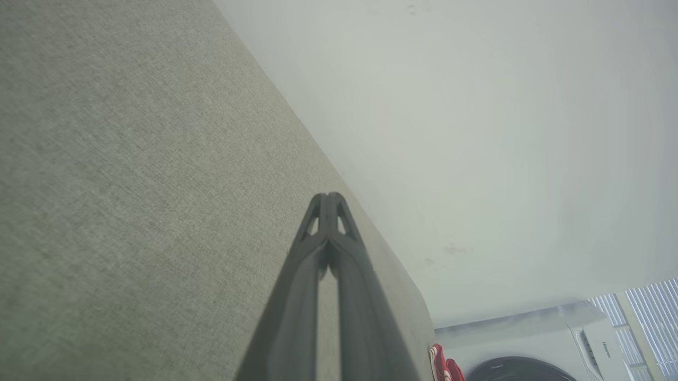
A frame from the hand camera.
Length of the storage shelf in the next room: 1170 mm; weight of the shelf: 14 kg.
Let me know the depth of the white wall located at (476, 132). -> 641 mm, roughly.
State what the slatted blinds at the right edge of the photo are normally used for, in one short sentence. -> They are normally used to control how much light comes through a window.
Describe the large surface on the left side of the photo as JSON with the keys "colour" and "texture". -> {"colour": "greyish beige", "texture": "fine, fabric-like weave"}
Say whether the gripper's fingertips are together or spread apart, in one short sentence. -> The gripper's fingertips are together.
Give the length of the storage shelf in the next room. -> 1170 mm
